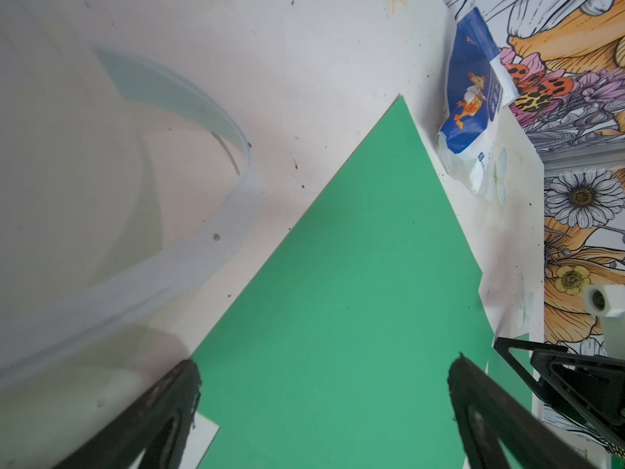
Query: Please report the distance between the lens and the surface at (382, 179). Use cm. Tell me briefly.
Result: From the viewpoint of this photo, the surface at (382, 179) is 17.3 cm away.
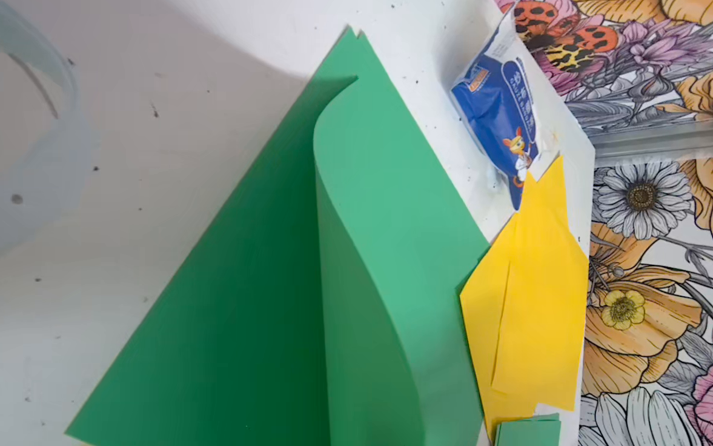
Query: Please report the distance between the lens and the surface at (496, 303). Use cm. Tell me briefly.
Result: From the viewpoint of this photo, the surface at (496, 303) is 36.6 cm away.
